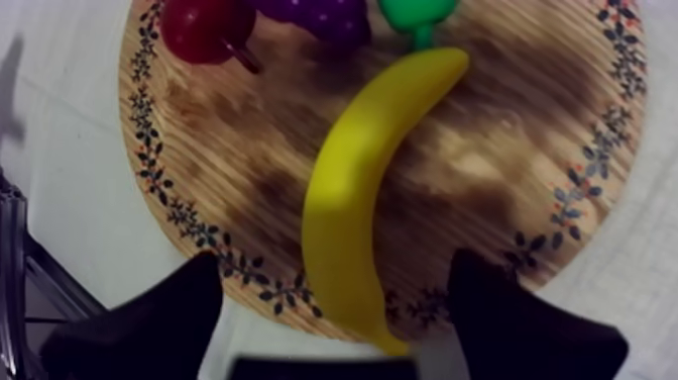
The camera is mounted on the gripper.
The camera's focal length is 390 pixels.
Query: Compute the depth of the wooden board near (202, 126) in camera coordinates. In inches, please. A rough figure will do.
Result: The range from the camera to the wooden board near (202, 126) is 8 inches.
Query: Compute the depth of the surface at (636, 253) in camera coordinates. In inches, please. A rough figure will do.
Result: The range from the camera to the surface at (636, 253) is 7 inches.
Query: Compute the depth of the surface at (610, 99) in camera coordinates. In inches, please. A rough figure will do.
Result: The range from the camera to the surface at (610, 99) is 6 inches.
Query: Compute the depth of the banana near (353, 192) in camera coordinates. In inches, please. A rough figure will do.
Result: The range from the camera to the banana near (353, 192) is 6 inches.
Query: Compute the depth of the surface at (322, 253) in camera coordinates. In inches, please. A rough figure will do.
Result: The range from the camera to the surface at (322, 253) is 7 inches.
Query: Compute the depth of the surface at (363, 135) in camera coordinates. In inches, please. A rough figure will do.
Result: The range from the camera to the surface at (363, 135) is 6 inches.
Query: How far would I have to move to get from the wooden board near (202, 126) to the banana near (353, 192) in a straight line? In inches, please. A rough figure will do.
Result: The wooden board near (202, 126) and the banana near (353, 192) are 4 inches apart.
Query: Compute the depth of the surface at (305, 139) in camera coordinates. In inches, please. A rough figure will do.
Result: From the lens, the surface at (305, 139) is about 8 inches away.
